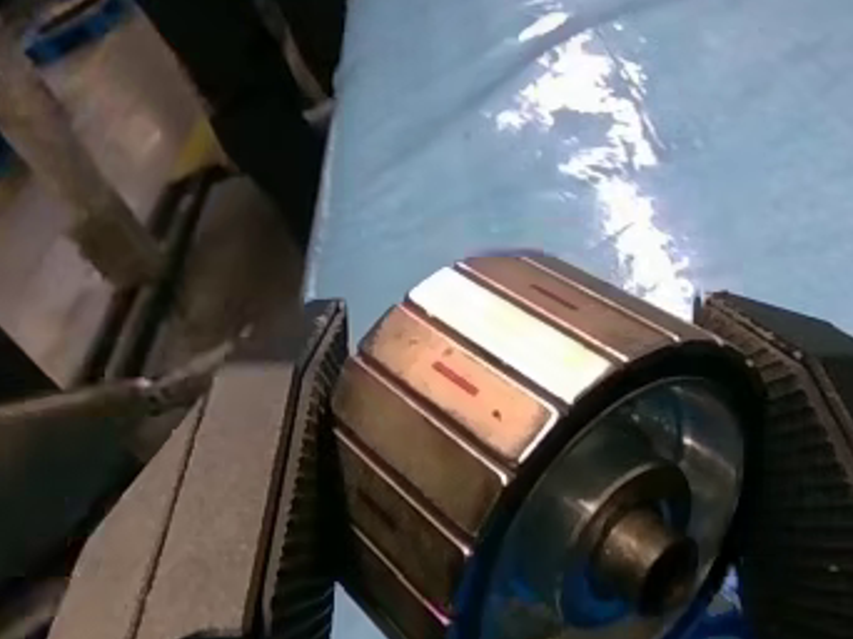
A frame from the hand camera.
Would you mind estimating how wide the metal roller at (542, 430) is, in millimeters? Roughly is fine.
Answer: 36 millimeters.
What is the depth value of the metal roller at (542, 430), in millimeters? Roughly is fine.
Answer: 71 millimeters.
